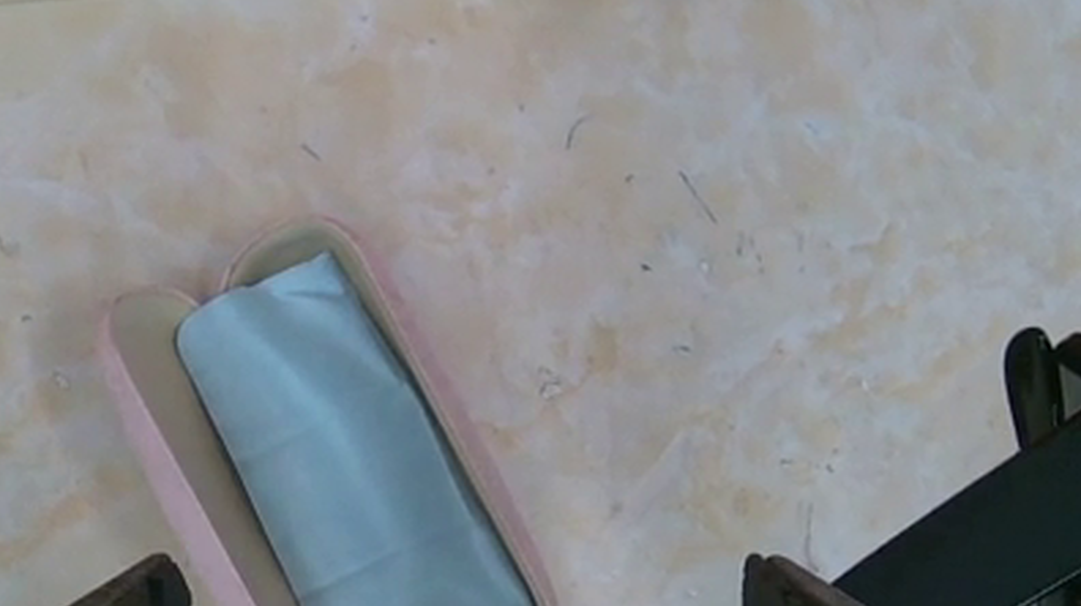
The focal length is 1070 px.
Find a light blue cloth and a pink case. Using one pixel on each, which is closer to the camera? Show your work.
Light blue cloth: pixel (397, 563), depth ≈ 34.8 cm
Pink case: pixel (170, 432), depth ≈ 30.4 cm
Compare the depths: 30.4 < 34.8
Answer: pink case
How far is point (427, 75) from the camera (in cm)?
38.9
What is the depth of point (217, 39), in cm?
36.6
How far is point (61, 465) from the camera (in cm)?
33.4
